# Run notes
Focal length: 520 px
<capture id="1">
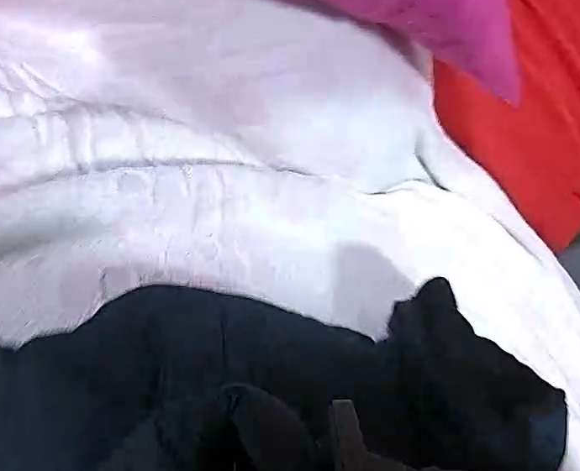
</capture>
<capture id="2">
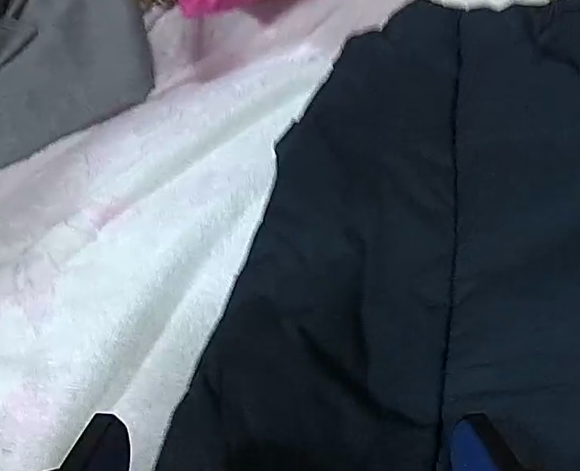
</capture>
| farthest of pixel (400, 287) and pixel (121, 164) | Pixel (121, 164) |
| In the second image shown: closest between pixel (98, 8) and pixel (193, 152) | Pixel (193, 152) |
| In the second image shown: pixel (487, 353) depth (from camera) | 0.141 metres |
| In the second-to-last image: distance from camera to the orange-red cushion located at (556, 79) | 0.623 metres |
